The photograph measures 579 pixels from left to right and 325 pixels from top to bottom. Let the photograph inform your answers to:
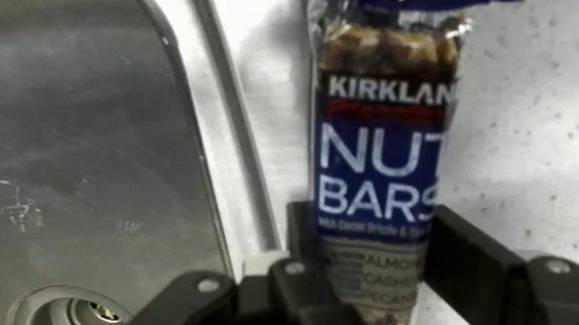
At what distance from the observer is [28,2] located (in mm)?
315

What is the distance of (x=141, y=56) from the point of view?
325mm

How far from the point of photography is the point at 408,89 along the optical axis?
0.419ft

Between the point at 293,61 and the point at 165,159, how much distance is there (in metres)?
0.188

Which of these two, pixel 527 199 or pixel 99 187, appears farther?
pixel 99 187

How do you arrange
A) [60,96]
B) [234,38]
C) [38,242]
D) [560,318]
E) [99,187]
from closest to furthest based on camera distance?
1. [560,318]
2. [234,38]
3. [60,96]
4. [99,187]
5. [38,242]

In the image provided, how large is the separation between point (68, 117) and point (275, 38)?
8.29 inches

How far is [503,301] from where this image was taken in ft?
0.423

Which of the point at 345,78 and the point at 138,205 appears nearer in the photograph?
the point at 345,78

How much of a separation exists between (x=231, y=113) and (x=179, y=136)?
156 mm

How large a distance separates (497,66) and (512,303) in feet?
0.274

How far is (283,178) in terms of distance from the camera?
0.665ft

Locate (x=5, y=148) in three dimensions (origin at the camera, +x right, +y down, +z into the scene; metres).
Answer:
(-0.180, -0.009, 0.363)

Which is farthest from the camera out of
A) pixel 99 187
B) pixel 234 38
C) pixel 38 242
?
pixel 38 242

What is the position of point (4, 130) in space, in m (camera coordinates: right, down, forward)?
(-0.177, -0.020, 0.357)

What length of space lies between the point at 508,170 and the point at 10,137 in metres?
0.296

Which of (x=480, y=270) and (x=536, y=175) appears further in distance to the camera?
(x=536, y=175)

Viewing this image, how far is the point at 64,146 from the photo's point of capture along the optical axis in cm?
35.8

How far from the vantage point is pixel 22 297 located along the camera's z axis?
42.2cm

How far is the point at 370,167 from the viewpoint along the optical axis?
0.447 ft

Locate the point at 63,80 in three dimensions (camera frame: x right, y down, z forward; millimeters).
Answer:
(-132, -48, 337)

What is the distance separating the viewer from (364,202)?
14.0 cm

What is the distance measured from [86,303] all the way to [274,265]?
0.357m
